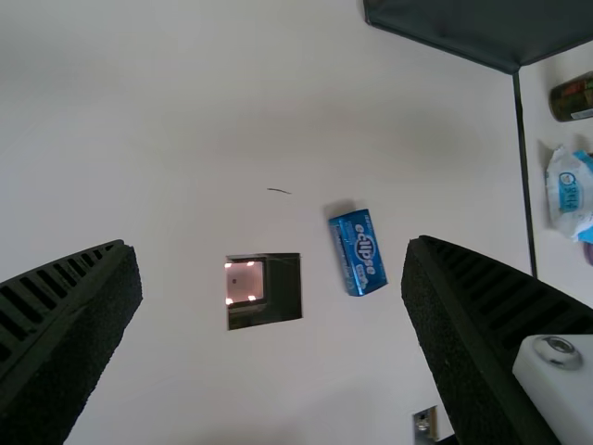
### i need the depth for point [94, 54]
267 mm

### In this picture, how far from the camera is point [91, 225]?
256 mm

### Point [119, 368] and point [155, 279]: distance?
66 mm

